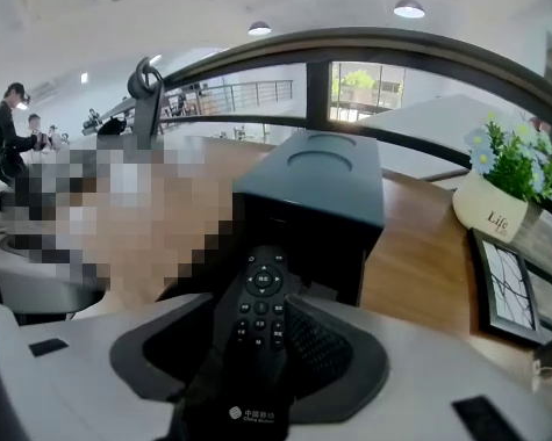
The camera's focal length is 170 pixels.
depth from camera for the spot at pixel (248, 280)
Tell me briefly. The depth of the spot at pixel (248, 280) is 144 mm.
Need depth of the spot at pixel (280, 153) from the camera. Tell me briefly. The spot at pixel (280, 153) is at a depth of 236 mm.
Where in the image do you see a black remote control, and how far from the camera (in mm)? (260, 290), 141 mm
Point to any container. (322, 186)
